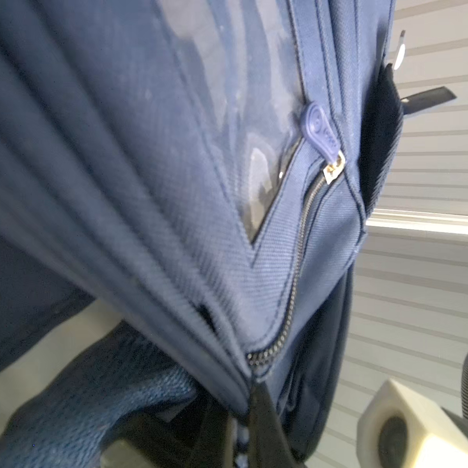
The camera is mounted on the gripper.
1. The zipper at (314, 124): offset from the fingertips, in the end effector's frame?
The gripper should go 1.3 inches right, 3.0 inches up and 2.1 inches forward.
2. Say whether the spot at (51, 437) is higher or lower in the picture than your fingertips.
In the picture, the spot at (51, 437) appears lower than the fingertips.
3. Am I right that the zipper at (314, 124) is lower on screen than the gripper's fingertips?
No.
